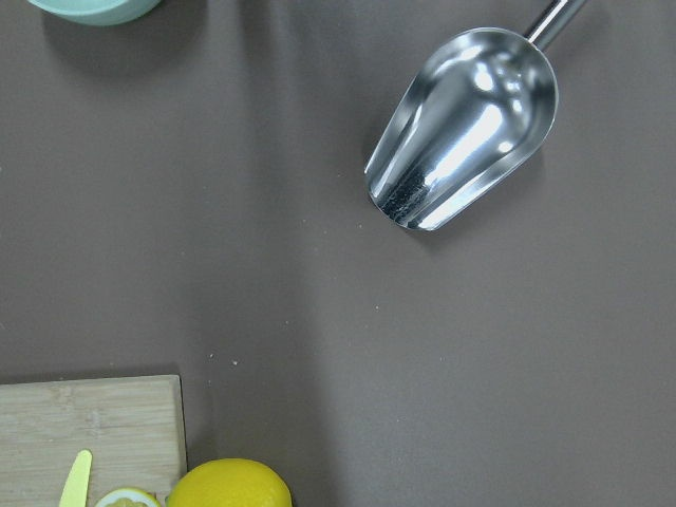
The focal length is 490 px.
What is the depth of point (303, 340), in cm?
37.9
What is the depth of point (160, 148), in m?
0.387
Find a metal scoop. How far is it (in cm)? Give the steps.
Location: (464, 128)
Edges: (424, 64), (539, 146)
Size in the image = sqrt((539 - 424)^2 + (146 - 64)^2) = 141 px
Actual size: about 9.8 cm
Depth = focal length * actual size / size in the image = 490 * 9.8 / 141 = 34.1 cm
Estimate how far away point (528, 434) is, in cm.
36.7
